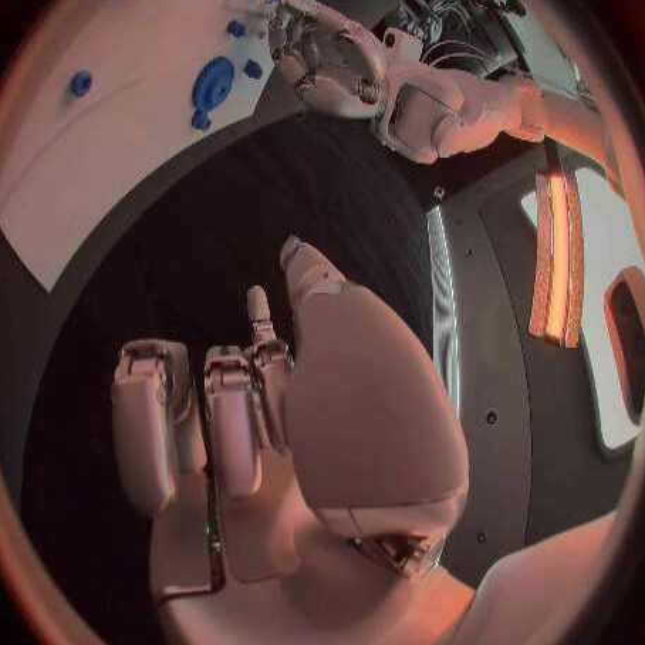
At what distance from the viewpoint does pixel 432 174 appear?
2222 millimetres

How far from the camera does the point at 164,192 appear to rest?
20.7 cm

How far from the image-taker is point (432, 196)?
237.0 cm

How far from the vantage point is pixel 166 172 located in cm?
18.7

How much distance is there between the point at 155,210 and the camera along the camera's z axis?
0.20 metres
